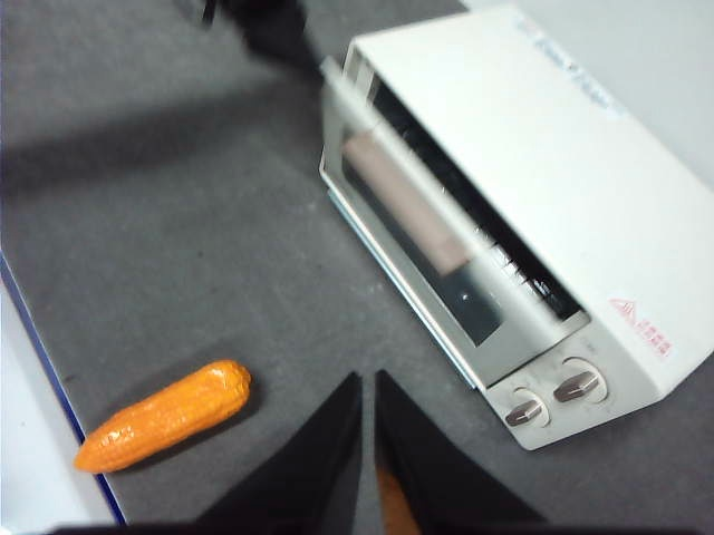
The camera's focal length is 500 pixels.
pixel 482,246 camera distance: 39 cm
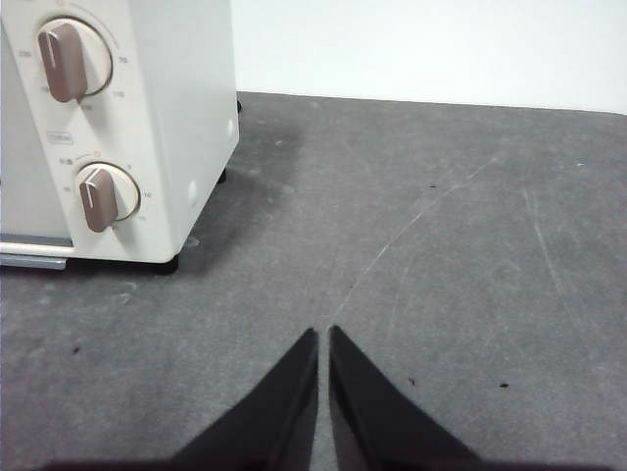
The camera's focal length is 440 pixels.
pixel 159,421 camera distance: 22 cm
